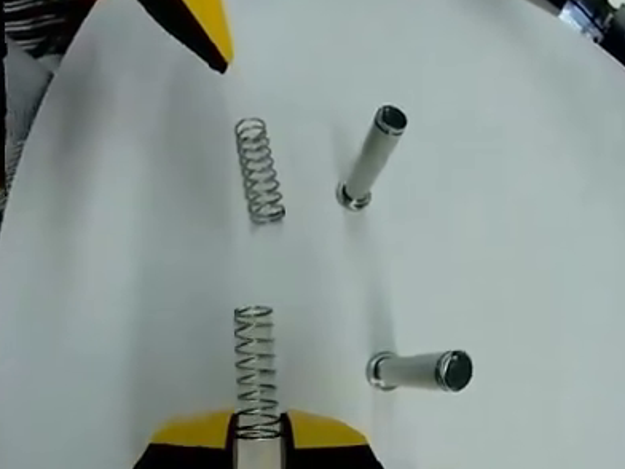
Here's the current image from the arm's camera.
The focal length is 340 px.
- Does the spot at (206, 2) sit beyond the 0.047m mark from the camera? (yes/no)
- yes
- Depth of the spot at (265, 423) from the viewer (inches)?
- Looks like 4.5in.
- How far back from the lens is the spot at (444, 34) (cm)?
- Close to 25.8cm.
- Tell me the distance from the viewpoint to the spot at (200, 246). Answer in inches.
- Around 5.7in.
